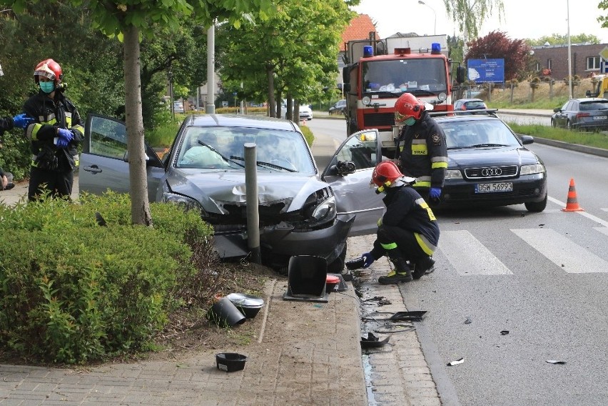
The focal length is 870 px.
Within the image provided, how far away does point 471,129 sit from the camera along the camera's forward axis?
1488 cm

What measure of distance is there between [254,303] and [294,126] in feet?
13.9

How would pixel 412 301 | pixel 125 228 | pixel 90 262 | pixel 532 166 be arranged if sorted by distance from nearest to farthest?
1. pixel 90 262
2. pixel 125 228
3. pixel 412 301
4. pixel 532 166

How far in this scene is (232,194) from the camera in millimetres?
8289

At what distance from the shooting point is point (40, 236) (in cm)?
580

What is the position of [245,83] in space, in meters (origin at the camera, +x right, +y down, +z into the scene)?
(-1.84, -3.77, 27.44)

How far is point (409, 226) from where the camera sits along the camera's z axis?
897 cm

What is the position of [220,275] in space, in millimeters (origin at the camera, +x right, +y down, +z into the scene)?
(-698, 603, 7211)

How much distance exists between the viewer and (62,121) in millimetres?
8453

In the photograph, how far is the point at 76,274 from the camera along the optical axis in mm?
5191

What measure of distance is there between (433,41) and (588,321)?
1636 cm

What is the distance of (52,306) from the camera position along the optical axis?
200 inches

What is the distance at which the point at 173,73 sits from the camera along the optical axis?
3566cm

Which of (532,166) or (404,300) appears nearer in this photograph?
(404,300)

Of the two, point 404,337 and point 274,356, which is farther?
point 404,337

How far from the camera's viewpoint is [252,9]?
690 centimetres

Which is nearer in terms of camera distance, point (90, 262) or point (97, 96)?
point (90, 262)

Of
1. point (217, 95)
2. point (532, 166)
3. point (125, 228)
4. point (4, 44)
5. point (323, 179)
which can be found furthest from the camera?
point (217, 95)

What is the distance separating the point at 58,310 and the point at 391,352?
2.59 meters

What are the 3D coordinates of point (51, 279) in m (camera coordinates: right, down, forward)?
(-1.52, 0.46, 5.22)

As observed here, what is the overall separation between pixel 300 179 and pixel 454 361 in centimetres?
316

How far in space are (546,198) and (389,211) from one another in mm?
5996

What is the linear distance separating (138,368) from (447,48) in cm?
1927
